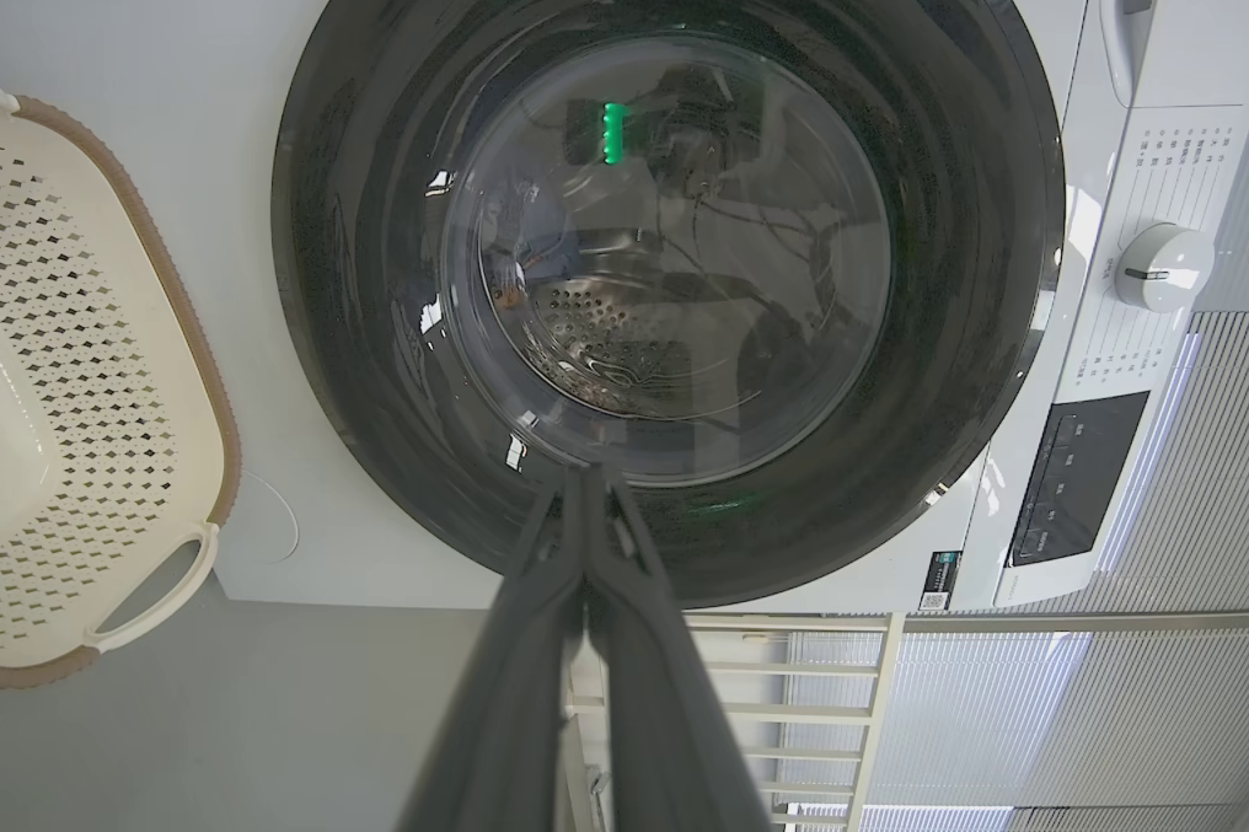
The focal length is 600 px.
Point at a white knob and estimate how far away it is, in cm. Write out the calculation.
Location: (1162, 267)
Endpoints: (1151, 310), (1176, 225)
Size in pixels = √((1176 − 1151)² + (310 − 225)²) = 89 px
True size ≈ 4.8 cm
Depth = focal length × true size ÷ size in pixels = 600 × 4.8 ÷ 89 = 32.4 cm
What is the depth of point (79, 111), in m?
0.37
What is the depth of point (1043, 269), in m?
0.31
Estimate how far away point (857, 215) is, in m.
0.36
